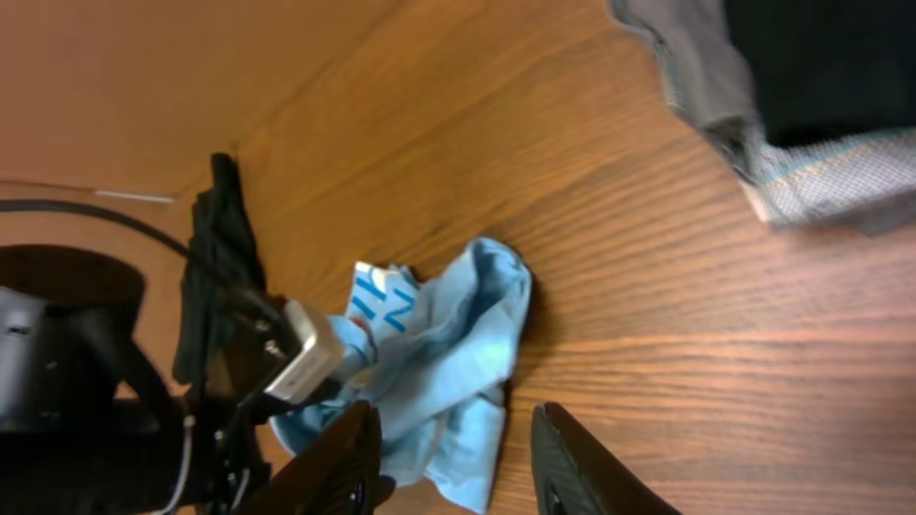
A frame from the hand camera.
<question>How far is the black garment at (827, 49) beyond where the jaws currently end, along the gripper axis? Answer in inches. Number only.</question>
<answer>4</answer>
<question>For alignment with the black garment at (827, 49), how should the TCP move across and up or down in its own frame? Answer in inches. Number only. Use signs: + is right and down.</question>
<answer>[+5, -3]</answer>
